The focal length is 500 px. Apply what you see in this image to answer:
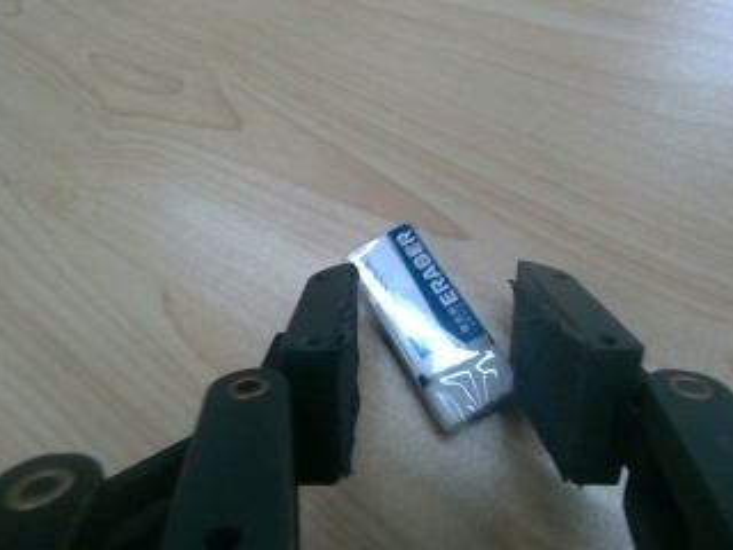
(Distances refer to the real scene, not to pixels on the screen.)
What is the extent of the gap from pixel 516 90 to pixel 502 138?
0.69 inches

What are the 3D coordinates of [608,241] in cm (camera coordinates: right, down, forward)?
(5.8, -0.8, 11.7)

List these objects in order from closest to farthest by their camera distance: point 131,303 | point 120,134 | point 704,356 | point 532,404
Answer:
point 532,404
point 704,356
point 131,303
point 120,134

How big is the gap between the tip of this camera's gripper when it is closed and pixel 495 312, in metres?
0.015

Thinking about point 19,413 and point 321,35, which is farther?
point 321,35

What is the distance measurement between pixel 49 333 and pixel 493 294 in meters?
0.108

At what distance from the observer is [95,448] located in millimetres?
112

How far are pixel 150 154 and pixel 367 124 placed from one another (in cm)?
6.2

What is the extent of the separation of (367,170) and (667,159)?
78 mm

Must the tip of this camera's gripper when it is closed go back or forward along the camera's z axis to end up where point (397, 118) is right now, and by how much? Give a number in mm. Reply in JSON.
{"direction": "forward", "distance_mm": 27}

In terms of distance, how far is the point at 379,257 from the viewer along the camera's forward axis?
9.5 cm

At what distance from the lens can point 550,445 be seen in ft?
0.249

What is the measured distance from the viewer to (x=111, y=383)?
11.8 cm

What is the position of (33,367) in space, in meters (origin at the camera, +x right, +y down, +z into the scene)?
(-0.079, 0.022, 0.121)

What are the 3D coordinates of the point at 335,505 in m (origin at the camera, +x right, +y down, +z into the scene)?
(-0.006, 0.047, 0.101)

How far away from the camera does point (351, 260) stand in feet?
0.321

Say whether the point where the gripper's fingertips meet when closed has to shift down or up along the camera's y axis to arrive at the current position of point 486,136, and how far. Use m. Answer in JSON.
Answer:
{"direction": "up", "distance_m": 0.044}

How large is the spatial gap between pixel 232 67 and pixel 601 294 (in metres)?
0.124

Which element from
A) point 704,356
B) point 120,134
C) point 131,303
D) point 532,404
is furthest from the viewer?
point 120,134

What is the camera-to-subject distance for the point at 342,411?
74 mm

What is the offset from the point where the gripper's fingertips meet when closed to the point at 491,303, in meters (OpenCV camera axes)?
(0.014, 0.000, 0.003)

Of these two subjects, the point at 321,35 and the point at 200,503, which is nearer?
the point at 200,503

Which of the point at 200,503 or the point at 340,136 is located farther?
the point at 340,136

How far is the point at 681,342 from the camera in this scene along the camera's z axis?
0.106 m

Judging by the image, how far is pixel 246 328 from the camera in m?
0.119

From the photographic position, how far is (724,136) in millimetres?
124

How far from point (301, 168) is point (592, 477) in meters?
0.101
